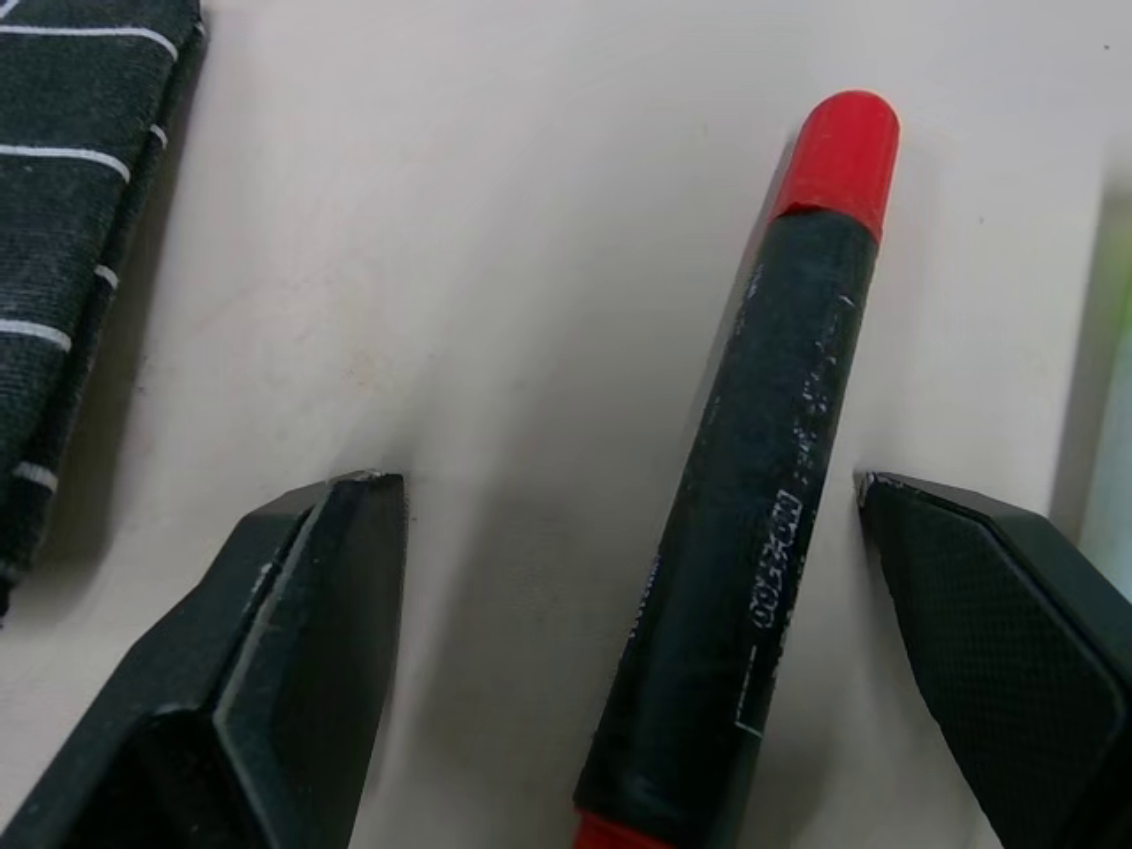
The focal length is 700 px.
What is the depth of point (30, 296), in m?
0.090
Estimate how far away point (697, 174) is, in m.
0.123
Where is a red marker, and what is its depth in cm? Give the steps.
Position in the image: (779, 444)
Opposite edges: (686, 462), (822, 495)
Apparent size = sqrt((822 - 686)^2 + (495 - 462)^2) = 140 px
Real size: about 1.8 cm
Distance = focal length * real size / apparent size = 700 * 1.8 / 140 = 9.0 cm
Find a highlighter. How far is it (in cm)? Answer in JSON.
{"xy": [1122, 407], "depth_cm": 10.4}
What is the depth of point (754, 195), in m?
0.122
